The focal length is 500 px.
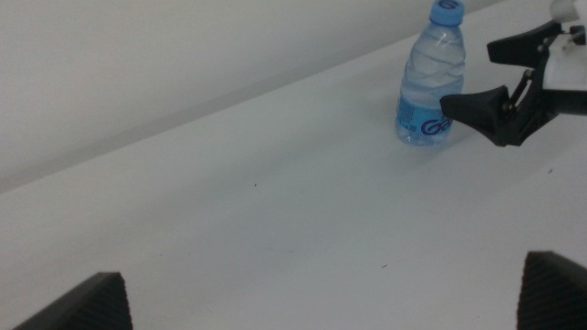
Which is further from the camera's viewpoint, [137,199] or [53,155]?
[53,155]

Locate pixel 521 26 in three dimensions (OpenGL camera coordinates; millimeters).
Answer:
(340, 206, -741)

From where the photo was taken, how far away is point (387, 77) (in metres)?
0.680

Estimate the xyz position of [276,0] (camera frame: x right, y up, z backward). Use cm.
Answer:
(-2.2, 21.2, -65.1)

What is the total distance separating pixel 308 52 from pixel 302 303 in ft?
1.329

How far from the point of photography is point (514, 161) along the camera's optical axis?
0.564m

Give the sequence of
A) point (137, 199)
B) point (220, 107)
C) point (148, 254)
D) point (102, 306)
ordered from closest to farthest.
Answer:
point (102, 306) → point (148, 254) → point (137, 199) → point (220, 107)

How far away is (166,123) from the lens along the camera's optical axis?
2.201 ft

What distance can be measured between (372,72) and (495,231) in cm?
29.1

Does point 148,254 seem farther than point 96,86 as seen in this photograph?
No

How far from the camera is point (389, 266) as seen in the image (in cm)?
47.2

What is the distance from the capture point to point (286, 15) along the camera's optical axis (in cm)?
67.3

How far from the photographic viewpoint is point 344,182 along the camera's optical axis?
551mm

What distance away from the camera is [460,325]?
427 mm

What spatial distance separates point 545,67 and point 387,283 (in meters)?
0.237

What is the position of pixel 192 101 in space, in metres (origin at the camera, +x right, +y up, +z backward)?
(-0.135, 0.085, -0.679)

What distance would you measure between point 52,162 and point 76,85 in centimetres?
10.5

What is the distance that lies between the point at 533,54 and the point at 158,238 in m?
0.421

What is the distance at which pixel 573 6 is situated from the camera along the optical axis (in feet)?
1.247

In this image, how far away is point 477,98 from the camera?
0.471 metres

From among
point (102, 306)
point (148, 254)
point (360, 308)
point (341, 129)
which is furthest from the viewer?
point (341, 129)

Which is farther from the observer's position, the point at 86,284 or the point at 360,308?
the point at 360,308

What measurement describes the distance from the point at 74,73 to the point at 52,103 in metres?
0.045
